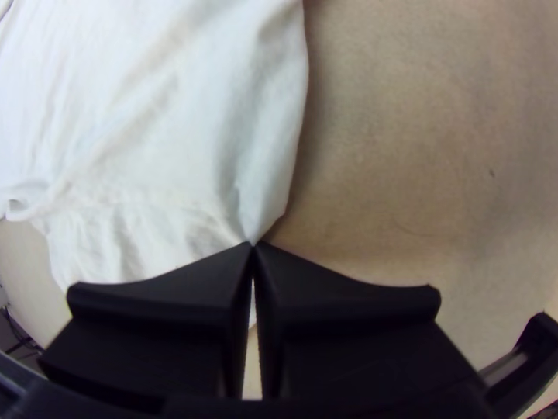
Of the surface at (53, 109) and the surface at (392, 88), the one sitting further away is the surface at (53, 109).
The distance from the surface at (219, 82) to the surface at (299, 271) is 3.0 inches.
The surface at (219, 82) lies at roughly 3.7 inches from the camera.
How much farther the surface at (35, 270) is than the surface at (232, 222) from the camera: 3.2 inches.
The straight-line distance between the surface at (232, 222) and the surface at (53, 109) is 6.1 inches.
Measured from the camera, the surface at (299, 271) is 2.7 inches away.
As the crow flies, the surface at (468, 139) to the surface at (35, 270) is 14.4 inches.
